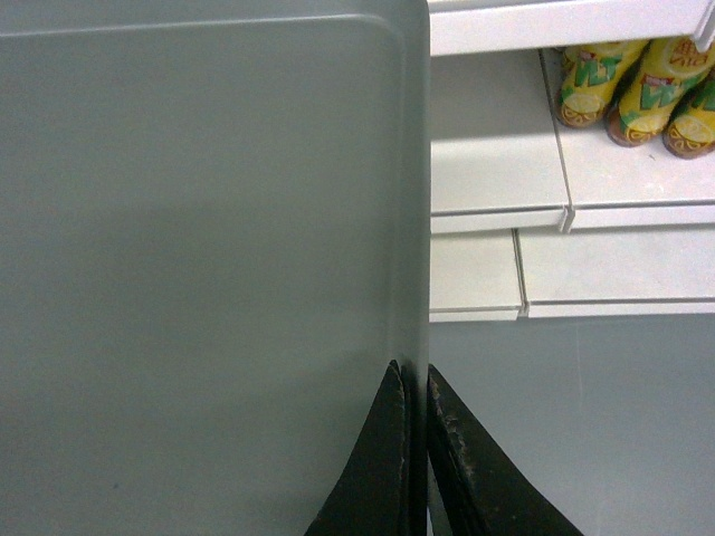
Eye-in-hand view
> Length of the straight line joining pixel <306, 409> and pixel <335, 88>, in cm? No need to be exact.
11 centimeters
> Length of the straight line joining pixel <665, 101> and pixel <94, 118>, in cm? No need to be exact.
59 centimeters
> Length of the straight line joining pixel <556, 151> and pixel <601, 420>, in cm? No need to be exact.
51 centimeters
> Pixel <665, 101> and pixel <335, 88>: which is further from the camera?
Pixel <665, 101>
> What's the camera depth reading for pixel <94, 118>, in cm? No need to be exact.
16 centimeters
> Of pixel <556, 151> and pixel <601, 420>, which lies nearer to the camera?
Pixel <556, 151>
